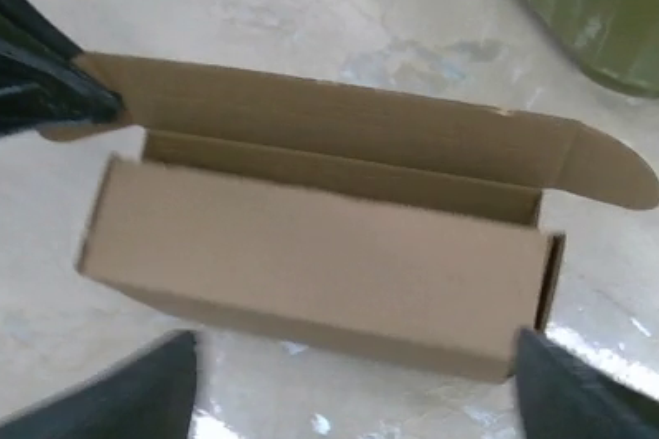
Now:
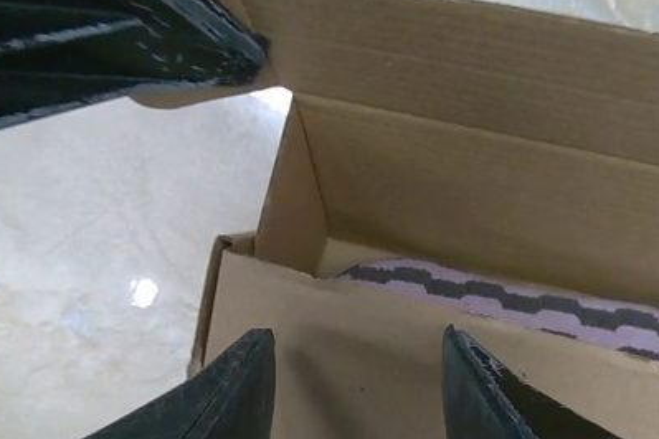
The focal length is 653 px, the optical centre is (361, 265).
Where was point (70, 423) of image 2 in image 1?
[8, 407]
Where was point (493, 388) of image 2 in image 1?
on the gripper
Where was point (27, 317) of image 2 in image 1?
out of view
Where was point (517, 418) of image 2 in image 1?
on the gripper
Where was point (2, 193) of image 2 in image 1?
out of view
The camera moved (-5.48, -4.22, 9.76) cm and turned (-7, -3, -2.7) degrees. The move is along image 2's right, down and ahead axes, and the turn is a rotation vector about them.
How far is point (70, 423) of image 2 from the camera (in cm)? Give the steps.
Same point in image 1: (8, 407)
Lens distortion: small
Without the rotation = (8, 407) rotated by (7, 3, 2.7) degrees = (52, 307)
Shift in y = 307 - 423 = -116 px
Pixels from centre = 307 - 265 = 42 px
Depth = (focal length * move down - pixels from centre * move ahead) / shift = (653 * (-4.22) - 42 * 9.76) / (-116) = (-2755.66 - 409.92) / (-116) = -3165.58 / (-116) = 27.3 cm
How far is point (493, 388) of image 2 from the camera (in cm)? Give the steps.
Same point in image 1: it moves with the camera, so can't triangulate
Depth by eye ≈ 10.5 cm
